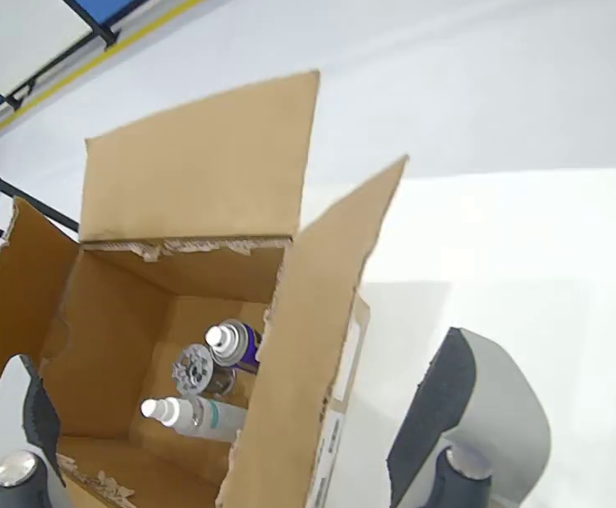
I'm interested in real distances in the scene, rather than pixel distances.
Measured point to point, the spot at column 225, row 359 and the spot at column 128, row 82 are 2.332 m apart.
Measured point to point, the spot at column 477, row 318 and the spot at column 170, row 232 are 0.280 m apart.
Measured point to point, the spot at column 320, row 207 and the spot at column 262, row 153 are 0.192 m apart.
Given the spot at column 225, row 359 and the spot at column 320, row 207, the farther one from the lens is the spot at column 320, row 207.
